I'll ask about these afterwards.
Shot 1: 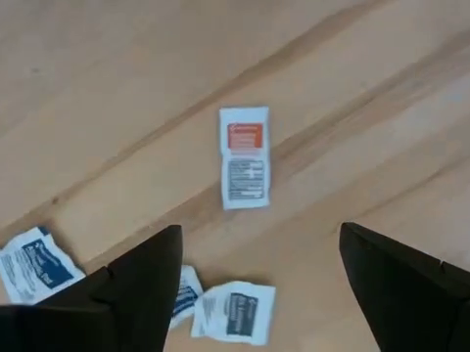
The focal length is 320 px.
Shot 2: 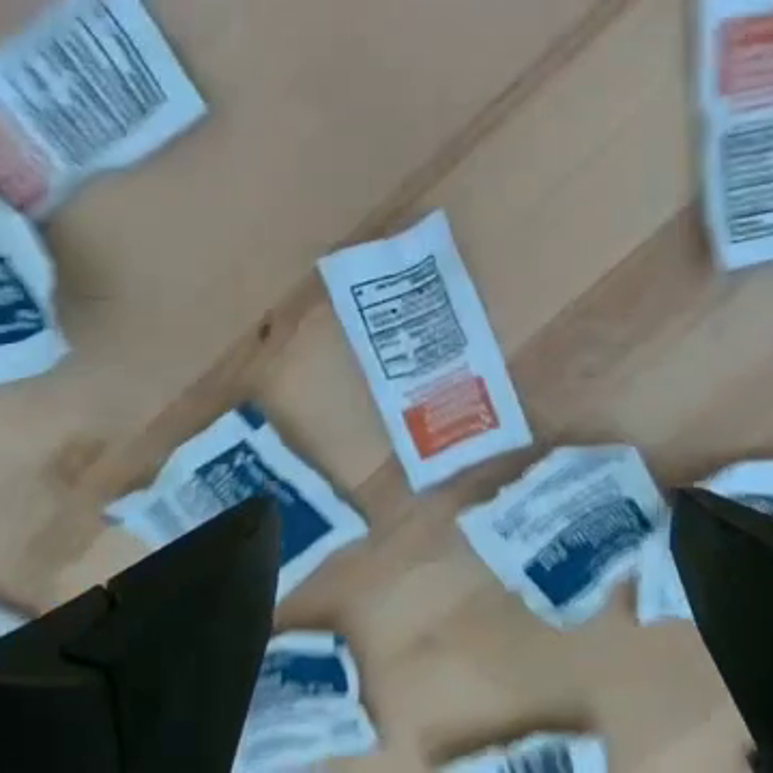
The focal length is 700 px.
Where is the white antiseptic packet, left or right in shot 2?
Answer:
right
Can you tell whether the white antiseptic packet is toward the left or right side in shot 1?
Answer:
left
